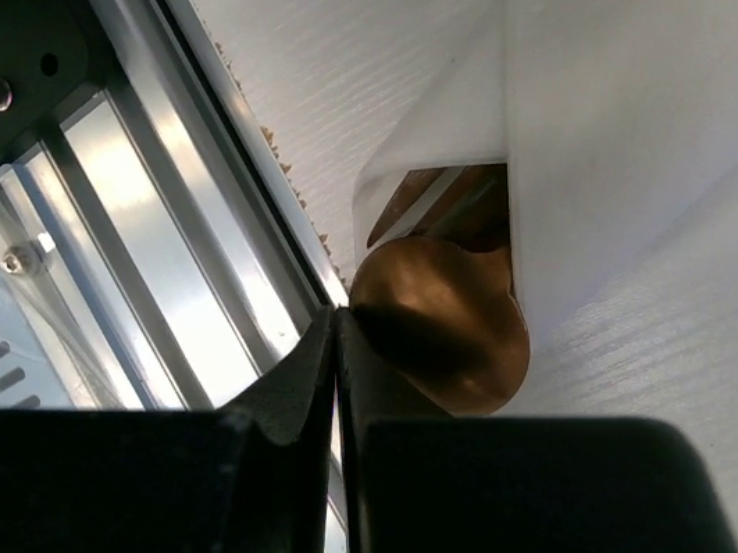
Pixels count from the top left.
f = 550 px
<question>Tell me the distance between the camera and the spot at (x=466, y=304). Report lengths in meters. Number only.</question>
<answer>0.120</answer>
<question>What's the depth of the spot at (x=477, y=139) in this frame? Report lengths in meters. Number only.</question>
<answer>0.129</answer>
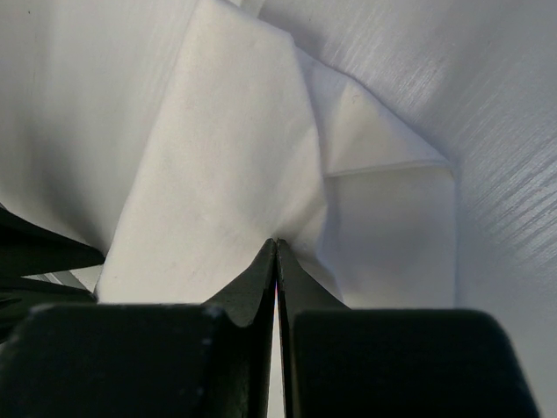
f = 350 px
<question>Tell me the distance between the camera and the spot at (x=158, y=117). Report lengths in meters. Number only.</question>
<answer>0.154</answer>
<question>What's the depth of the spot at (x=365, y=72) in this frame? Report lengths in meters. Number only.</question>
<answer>0.112</answer>
